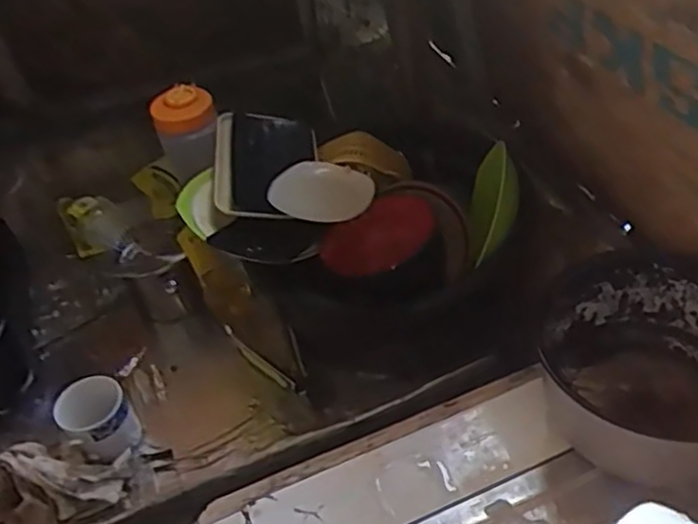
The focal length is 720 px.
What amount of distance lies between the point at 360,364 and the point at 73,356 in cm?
47.1

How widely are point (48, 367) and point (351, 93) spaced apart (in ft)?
2.412

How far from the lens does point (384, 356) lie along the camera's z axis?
40.58 inches

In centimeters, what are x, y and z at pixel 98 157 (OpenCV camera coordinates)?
(-50.9, -21.3, 150.1)

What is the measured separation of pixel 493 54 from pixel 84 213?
0.766 m

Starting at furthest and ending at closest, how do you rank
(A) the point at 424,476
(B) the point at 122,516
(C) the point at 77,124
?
(C) the point at 77,124 → (B) the point at 122,516 → (A) the point at 424,476

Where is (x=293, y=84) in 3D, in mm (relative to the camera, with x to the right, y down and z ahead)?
(-107, -346, 1412)

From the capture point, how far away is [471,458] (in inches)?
29.26

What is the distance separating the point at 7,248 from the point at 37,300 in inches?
4.27

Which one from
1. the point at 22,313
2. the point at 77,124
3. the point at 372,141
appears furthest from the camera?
the point at 77,124

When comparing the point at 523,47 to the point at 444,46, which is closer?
the point at 523,47

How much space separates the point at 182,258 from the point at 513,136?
0.574 m

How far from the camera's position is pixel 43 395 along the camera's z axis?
109.7 centimetres

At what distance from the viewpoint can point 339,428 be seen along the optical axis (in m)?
0.996

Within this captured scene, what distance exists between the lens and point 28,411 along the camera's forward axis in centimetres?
108.9

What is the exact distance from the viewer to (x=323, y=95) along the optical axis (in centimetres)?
140.7

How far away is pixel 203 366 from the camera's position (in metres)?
1.120

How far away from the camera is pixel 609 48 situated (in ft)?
2.532

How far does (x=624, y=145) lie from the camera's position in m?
0.905

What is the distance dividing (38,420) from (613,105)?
0.914m

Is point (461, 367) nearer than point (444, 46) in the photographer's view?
Yes

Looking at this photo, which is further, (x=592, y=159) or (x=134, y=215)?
(x=134, y=215)

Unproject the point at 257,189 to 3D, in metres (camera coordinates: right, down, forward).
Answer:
(-0.122, -0.097, 0.975)
